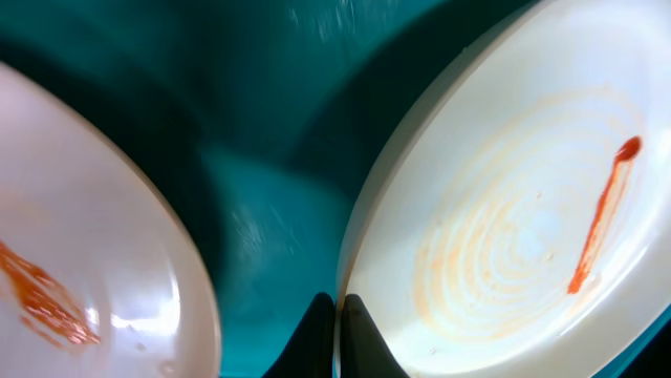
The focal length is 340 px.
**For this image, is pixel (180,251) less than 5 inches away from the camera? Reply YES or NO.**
YES

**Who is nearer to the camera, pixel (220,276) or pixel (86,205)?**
Pixel (86,205), it seems.

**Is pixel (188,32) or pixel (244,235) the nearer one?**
It looks like pixel (188,32) is nearer.

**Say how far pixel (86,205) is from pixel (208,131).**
Straight line: 1.5 inches.

